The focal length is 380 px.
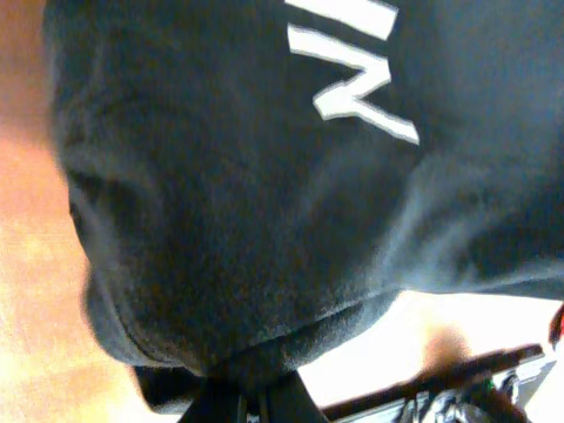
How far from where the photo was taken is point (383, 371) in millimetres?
470

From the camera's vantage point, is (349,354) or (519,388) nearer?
(349,354)

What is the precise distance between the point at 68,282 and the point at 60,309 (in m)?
0.022

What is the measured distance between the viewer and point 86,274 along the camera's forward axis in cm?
23.2

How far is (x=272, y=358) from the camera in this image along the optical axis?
2.94 inches

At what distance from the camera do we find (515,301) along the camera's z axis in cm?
54.3

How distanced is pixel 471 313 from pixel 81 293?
1.514 feet

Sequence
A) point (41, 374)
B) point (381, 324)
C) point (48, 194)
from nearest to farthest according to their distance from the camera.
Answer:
1. point (48, 194)
2. point (41, 374)
3. point (381, 324)

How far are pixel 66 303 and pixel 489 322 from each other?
531mm

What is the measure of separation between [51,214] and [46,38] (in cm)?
9.3

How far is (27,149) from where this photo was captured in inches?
7.29

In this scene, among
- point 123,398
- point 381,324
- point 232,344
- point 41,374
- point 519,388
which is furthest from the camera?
point 519,388

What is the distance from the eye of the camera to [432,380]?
0.546m

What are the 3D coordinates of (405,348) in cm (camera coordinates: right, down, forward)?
(14.8, 16.5, 46.8)

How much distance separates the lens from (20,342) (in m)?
0.233

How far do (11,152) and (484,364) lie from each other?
673 mm

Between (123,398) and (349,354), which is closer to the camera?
(123,398)

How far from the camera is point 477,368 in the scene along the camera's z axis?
586 mm

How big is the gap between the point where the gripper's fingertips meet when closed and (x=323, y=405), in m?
0.402

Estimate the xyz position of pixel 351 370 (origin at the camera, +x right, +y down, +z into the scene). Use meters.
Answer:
(0.078, 0.179, 0.434)

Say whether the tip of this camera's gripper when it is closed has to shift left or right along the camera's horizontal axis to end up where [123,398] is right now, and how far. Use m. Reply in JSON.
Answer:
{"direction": "left", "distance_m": 0.121}

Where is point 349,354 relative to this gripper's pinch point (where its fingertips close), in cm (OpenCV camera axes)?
(8.0, 12.0, 32.2)

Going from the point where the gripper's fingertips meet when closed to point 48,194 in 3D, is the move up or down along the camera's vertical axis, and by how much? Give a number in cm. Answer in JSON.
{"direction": "up", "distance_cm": 4.3}

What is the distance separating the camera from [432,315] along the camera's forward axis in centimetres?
45.9

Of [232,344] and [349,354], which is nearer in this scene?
[232,344]

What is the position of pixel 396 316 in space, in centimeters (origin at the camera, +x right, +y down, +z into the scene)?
(12.4, 11.4, 42.2)
